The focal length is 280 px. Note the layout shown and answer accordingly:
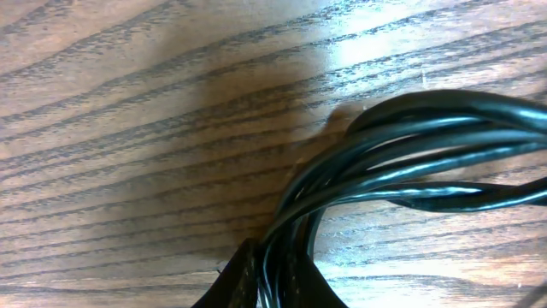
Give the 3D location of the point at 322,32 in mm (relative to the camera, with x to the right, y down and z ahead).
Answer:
(14, -35, 80)

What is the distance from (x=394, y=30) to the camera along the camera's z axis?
7.9 cm

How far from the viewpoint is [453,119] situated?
0.080m

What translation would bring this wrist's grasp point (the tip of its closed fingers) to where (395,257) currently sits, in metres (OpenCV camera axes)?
(0.043, 0.002, 0.001)

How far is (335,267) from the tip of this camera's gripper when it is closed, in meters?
0.023

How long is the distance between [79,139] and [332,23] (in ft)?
0.284

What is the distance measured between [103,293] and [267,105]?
9.3cm

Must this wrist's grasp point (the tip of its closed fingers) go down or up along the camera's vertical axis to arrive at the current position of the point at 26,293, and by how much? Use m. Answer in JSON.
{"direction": "down", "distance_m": 0.019}

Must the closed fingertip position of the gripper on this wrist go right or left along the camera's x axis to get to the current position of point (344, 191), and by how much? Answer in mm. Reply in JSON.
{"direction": "right", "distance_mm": 22}

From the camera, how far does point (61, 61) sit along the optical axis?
0.084 metres

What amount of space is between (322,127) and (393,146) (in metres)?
0.022

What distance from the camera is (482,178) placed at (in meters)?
0.089

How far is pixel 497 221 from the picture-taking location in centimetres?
9.2

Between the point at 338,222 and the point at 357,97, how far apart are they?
41mm

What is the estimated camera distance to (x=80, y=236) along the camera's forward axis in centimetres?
9.7

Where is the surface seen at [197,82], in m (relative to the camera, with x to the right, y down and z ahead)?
(-0.023, -0.022, 0.084)

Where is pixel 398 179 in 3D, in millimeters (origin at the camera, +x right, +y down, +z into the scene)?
(38, 7, 84)

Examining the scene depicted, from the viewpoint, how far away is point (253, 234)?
0.313 ft

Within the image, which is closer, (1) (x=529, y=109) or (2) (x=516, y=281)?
(1) (x=529, y=109)

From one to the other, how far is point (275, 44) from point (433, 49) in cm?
4.6

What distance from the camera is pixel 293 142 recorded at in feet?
0.288

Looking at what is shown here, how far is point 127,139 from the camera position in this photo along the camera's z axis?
3.50 inches

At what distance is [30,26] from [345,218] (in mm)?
114
